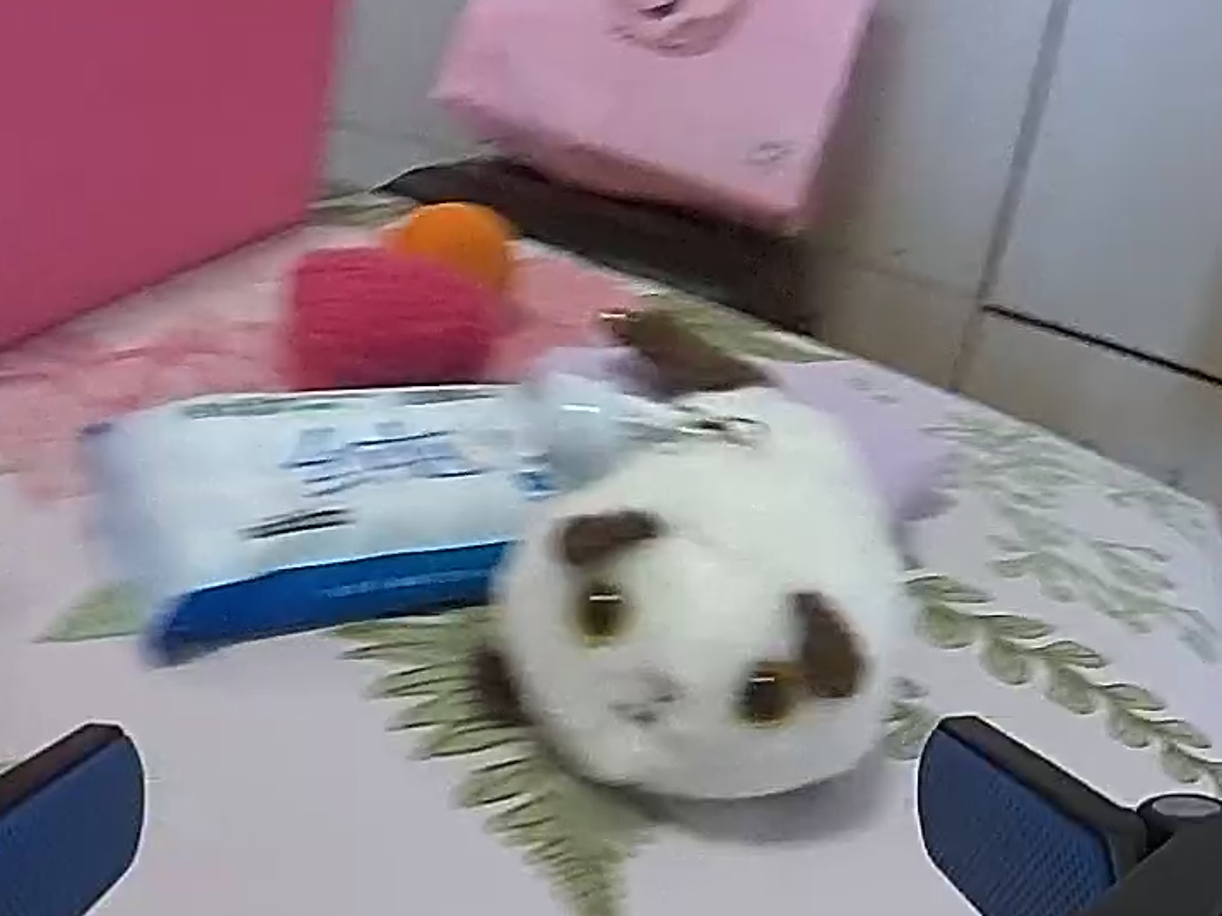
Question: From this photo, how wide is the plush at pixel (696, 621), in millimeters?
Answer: 67 mm

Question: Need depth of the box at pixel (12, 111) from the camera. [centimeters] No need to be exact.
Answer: 32 cm

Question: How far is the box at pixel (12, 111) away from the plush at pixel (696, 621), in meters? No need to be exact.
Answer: 0.23 m

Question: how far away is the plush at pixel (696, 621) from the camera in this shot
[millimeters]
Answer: 208 mm

